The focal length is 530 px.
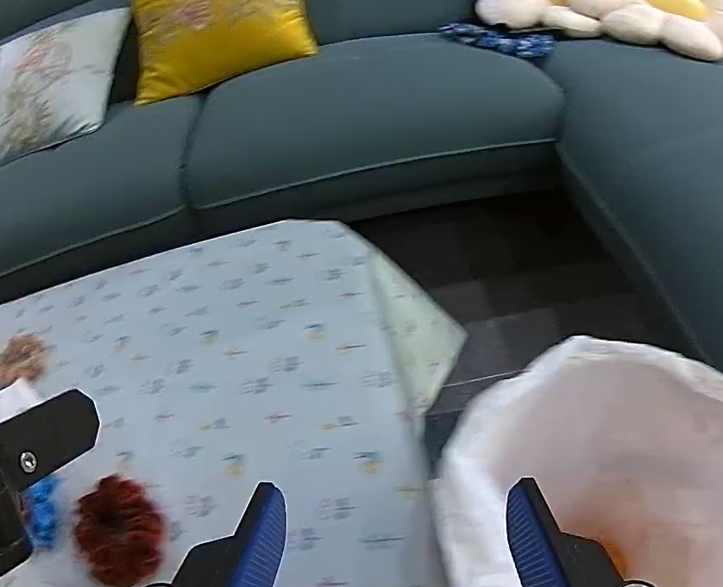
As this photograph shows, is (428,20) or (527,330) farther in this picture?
(428,20)

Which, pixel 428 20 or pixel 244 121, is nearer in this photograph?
pixel 244 121

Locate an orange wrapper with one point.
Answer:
(616, 559)

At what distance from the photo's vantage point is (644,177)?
679mm

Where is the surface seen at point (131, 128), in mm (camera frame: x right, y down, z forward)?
(-486, -362, 1029)

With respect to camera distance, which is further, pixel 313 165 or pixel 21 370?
pixel 313 165

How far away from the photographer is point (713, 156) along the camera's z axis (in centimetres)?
64.1

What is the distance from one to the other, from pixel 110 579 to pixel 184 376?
0.605 feet

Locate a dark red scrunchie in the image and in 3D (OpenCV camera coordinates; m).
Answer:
(121, 531), at (-0.163, 0.152, 0.306)

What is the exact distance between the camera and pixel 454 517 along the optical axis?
0.26 meters

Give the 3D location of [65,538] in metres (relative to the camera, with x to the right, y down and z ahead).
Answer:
(-0.228, 0.175, 0.329)

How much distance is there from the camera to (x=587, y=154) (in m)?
0.81

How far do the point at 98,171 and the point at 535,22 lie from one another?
40.71 inches

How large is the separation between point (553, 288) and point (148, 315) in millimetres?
826

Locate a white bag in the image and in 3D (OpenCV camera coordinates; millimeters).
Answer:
[651, 466], at (248, 142, 392)

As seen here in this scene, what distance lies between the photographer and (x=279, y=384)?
0.41 m

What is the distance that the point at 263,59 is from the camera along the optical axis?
111.6cm

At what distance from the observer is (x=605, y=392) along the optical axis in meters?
0.36

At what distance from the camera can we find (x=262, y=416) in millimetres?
389

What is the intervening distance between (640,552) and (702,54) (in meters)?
1.05
